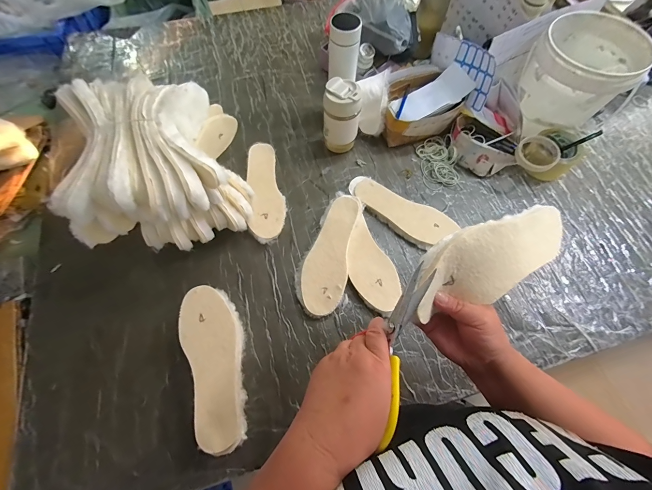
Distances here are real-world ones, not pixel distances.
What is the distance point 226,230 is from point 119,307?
24.4 centimetres

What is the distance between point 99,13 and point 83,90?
0.962 m

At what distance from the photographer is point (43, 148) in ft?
2.269

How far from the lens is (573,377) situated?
125.6 centimetres

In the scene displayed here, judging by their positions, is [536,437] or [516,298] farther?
[516,298]

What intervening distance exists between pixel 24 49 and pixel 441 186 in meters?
1.246

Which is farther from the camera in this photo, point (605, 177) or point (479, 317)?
point (605, 177)

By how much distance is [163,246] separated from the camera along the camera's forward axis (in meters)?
0.561

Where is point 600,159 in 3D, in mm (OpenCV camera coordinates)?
(685, -214, 706)

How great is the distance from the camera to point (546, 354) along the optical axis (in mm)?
517

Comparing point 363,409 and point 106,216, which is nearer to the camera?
point 363,409

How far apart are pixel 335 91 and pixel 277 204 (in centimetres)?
26.5

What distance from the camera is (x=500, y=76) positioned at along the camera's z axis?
26.77 inches

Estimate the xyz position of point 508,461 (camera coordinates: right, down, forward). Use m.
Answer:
(0.136, 0.161, 0.211)

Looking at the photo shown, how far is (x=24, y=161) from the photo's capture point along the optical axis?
0.637m

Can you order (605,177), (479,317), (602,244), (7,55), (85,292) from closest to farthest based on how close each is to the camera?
(479,317) < (85,292) < (602,244) < (605,177) < (7,55)

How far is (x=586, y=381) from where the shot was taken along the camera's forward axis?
123.8cm

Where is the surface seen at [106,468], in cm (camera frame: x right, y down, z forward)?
(-34.3, 34.9, 44.3)

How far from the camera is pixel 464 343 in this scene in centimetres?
31.1

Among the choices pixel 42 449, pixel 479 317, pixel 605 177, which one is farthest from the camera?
pixel 605 177

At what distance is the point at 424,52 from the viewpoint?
2.694 feet

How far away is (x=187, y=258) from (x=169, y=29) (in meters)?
0.768

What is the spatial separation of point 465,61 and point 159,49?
0.839 meters
